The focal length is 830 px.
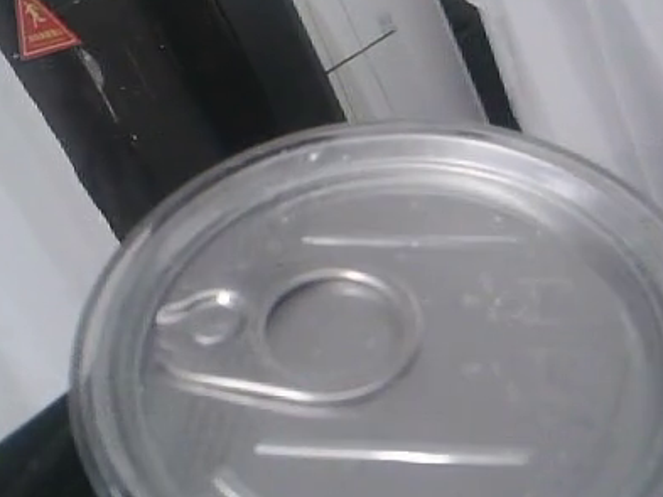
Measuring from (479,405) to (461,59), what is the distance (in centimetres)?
231.7

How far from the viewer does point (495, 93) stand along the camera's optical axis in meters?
2.288

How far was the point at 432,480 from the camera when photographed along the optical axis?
7.4 centimetres

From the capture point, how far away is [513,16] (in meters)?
1.927

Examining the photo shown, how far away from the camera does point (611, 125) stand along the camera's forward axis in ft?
6.460

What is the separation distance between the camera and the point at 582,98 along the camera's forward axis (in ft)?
6.447

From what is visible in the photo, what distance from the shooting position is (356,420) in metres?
0.078

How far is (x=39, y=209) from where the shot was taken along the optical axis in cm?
83.9

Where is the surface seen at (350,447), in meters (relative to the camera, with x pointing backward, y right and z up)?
(-0.077, 0.002, -0.018)

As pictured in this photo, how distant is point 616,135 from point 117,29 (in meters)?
1.200

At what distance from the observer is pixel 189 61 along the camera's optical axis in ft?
6.961

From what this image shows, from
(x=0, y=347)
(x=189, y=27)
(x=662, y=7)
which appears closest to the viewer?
(x=0, y=347)

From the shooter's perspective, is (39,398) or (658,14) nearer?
(39,398)

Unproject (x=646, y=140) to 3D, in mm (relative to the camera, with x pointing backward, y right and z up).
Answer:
(-1954, 762, 260)

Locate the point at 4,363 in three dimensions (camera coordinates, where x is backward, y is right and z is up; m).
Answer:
(-0.758, -0.283, -0.098)

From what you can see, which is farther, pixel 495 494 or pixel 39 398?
pixel 39 398

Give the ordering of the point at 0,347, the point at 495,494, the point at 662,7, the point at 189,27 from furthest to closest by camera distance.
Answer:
1. the point at 189,27
2. the point at 662,7
3. the point at 0,347
4. the point at 495,494

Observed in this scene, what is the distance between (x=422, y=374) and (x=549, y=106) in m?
2.028

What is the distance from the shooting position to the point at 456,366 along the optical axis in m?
0.081

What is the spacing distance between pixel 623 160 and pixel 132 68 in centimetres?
118.6

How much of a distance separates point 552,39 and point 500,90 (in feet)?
1.157

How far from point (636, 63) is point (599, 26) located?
0.124 metres
